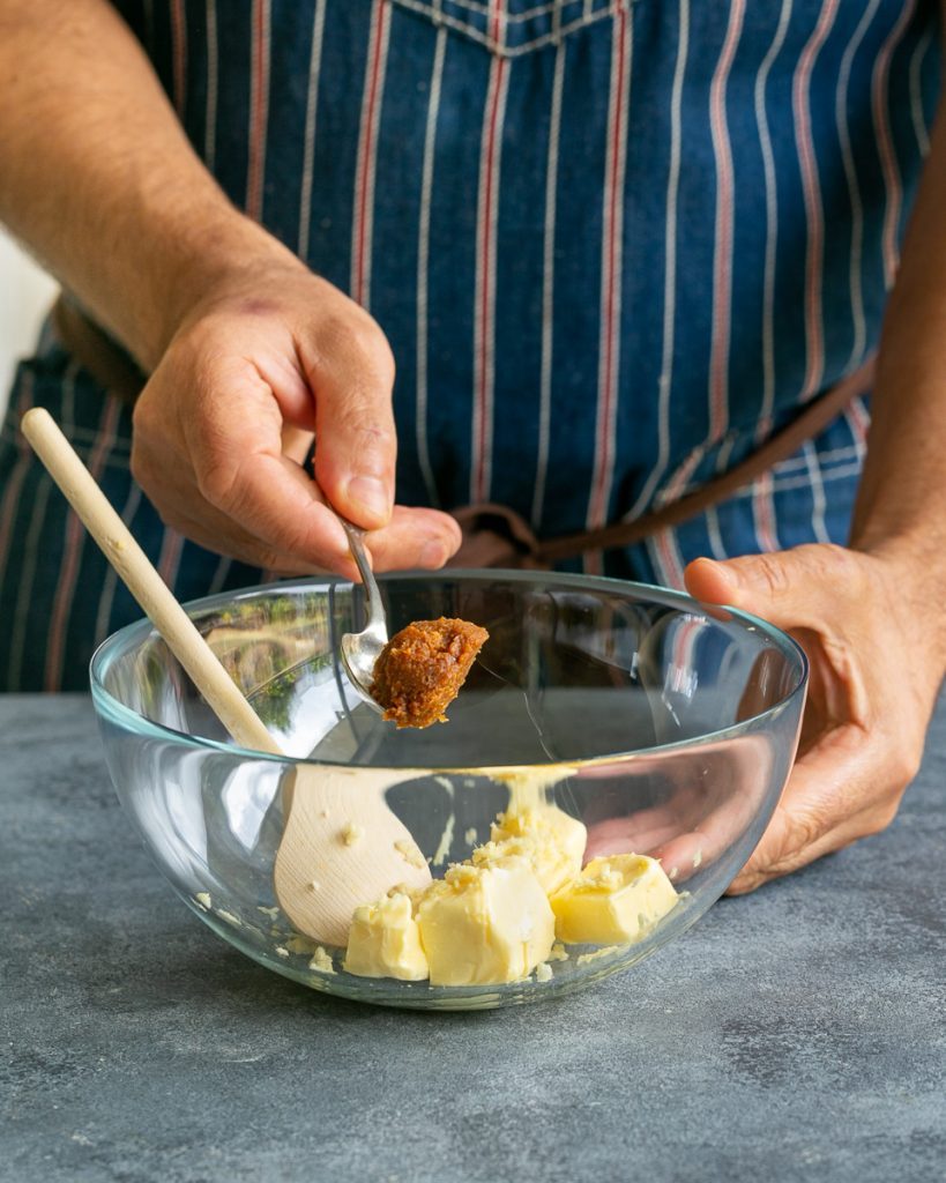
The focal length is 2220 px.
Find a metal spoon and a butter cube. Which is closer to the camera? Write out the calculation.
Metal spoon: at (371, 632), depth ≈ 76.7 cm
Butter cube: at (485, 924), depth ≈ 62.5 cm
Compare the depths: 62.5 < 76.7
Answer: butter cube
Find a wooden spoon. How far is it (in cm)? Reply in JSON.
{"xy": [314, 795], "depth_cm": 63.0}
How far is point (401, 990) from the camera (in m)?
0.648
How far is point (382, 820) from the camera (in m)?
0.640
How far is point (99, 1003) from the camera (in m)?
0.674
